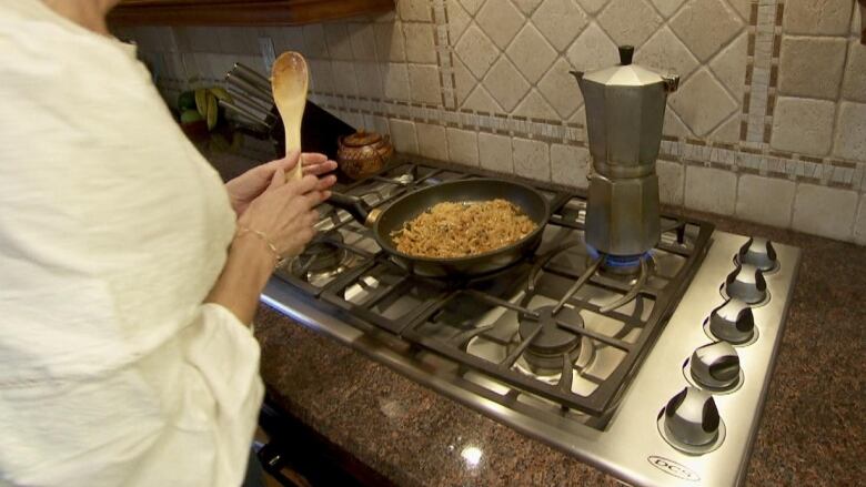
> Any idea how wide the wooden spoon is?
1. 0.05m
2. 0.10m
1
> Estimate the camera's range to the pan rim.
1. 2.46m
2. 1.09m
3. 1.64m
4. 3.70m
2
